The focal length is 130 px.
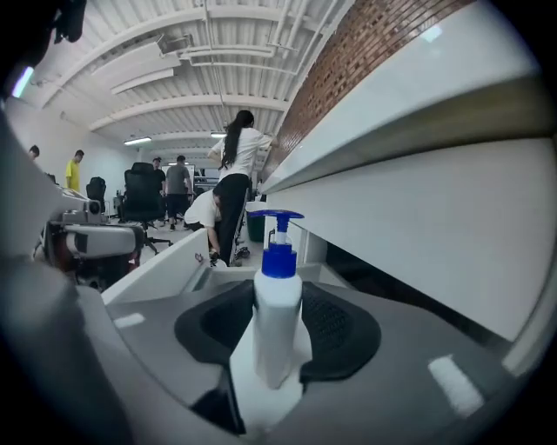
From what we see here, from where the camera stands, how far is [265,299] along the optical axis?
0.09m

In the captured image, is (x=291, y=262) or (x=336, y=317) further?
(x=291, y=262)

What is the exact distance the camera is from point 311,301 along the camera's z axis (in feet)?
0.26

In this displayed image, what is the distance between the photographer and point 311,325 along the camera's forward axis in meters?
0.08

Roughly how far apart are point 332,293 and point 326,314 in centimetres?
1.3

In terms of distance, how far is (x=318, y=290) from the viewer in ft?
0.26

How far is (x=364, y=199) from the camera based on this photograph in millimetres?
113

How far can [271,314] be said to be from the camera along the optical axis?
0.276ft

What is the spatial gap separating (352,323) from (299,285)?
0.05 metres

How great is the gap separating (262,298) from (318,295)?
39 mm

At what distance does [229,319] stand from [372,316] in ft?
0.26

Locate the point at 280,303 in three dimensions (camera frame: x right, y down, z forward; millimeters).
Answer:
(1, 58, 83)

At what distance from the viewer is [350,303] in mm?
59

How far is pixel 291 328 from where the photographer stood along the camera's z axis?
0.291ft

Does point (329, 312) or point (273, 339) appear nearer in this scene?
point (329, 312)

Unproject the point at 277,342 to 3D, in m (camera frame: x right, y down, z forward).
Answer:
(-0.002, 0.101, 0.087)

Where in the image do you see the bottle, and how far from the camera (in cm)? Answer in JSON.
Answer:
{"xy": [276, 303], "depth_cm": 8.3}

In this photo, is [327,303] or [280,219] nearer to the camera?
[327,303]
